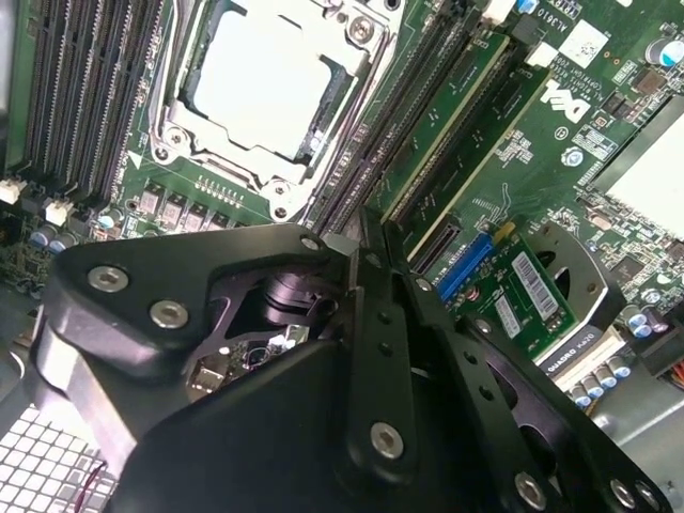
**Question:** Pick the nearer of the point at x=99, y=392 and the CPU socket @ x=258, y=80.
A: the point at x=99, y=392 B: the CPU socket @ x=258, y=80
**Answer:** A

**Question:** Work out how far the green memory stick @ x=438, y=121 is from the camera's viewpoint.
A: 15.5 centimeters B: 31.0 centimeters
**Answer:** A

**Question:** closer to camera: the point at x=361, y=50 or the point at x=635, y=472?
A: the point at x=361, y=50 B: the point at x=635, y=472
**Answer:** B

